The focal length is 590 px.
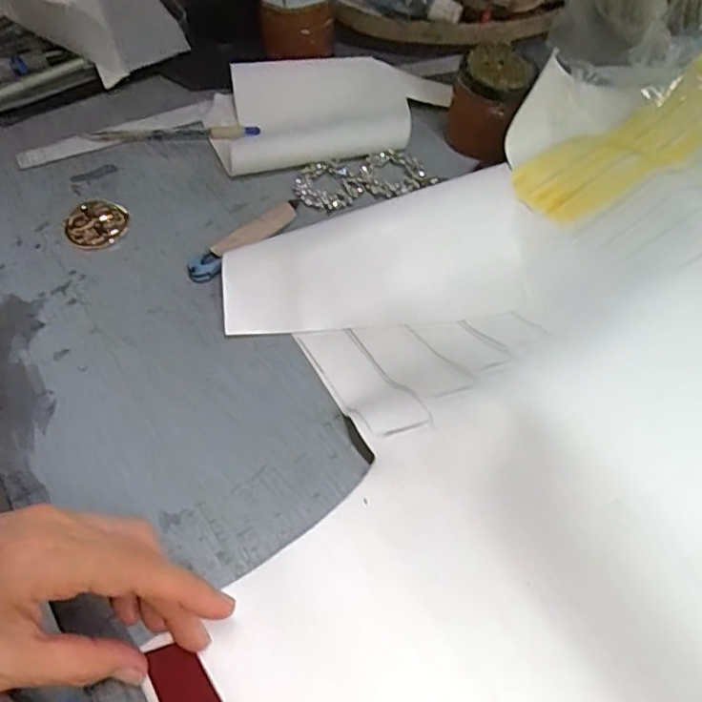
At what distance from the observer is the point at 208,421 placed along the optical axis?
364mm

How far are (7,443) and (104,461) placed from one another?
0.061 metres

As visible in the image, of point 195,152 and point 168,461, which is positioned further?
point 195,152

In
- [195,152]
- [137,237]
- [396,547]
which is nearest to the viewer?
[396,547]

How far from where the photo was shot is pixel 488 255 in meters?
0.400

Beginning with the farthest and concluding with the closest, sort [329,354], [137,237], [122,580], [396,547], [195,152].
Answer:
[195,152], [137,237], [329,354], [396,547], [122,580]

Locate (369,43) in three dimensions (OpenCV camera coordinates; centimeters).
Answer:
(1.7, -28.3, 54.7)

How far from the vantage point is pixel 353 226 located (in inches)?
16.17

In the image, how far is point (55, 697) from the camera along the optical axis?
405mm

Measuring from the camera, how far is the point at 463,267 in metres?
0.397

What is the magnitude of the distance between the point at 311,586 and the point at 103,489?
5.13 inches

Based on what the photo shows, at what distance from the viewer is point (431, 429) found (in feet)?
1.069

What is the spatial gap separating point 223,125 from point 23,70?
0.630 ft

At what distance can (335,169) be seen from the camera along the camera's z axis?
1.536ft

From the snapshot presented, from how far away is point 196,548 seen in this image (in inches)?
12.62

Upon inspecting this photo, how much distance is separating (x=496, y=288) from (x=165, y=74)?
36.6 centimetres

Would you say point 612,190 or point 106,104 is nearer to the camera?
point 612,190

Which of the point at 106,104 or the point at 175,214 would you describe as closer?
the point at 175,214

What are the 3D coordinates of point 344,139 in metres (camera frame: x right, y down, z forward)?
(-0.005, -0.170, 0.478)

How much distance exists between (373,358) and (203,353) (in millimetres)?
110

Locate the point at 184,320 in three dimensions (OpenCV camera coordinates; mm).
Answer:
(-112, -20, 401)

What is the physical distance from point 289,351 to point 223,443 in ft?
0.242

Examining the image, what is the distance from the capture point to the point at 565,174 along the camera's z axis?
0.448m
